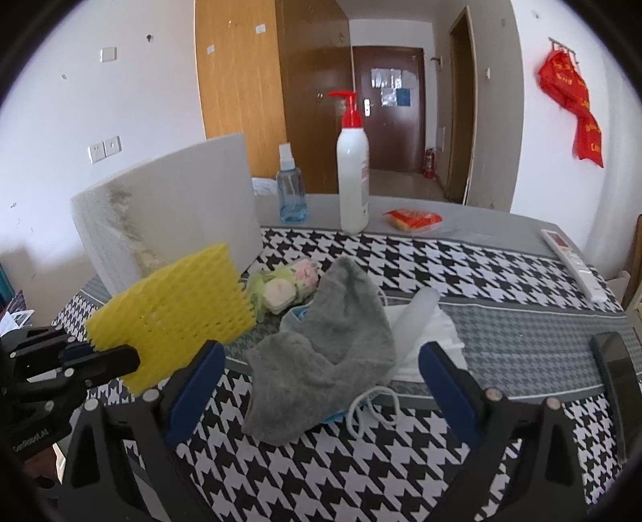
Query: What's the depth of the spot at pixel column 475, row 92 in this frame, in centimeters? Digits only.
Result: 120.6
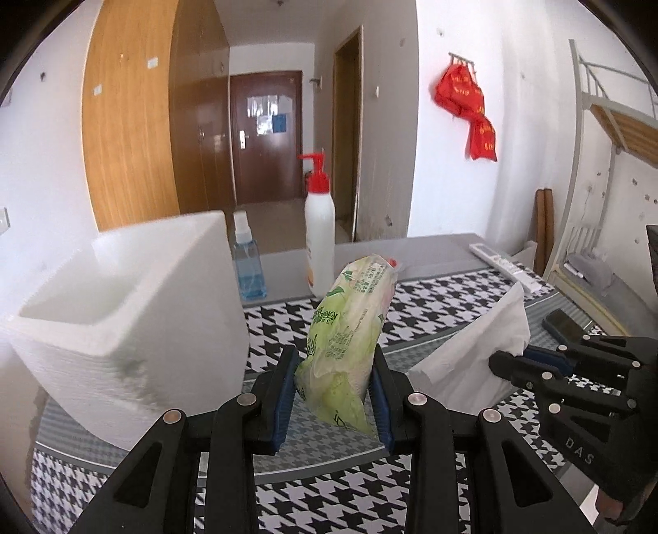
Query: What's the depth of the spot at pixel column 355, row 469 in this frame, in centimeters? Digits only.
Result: 16.7
